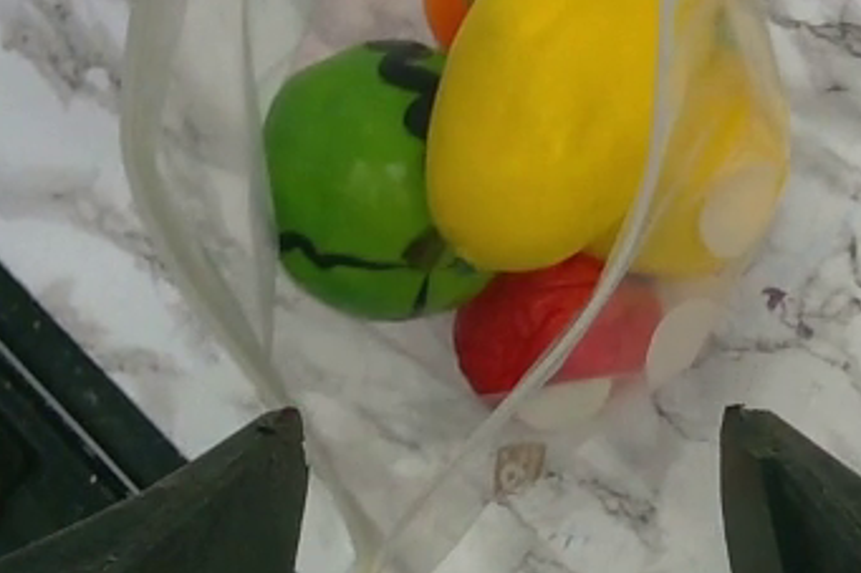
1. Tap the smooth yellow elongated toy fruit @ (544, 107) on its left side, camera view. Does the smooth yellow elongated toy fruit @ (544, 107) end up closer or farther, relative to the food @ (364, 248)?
Farther.
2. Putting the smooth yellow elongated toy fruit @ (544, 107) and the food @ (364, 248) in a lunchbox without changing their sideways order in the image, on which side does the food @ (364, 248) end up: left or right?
Left.
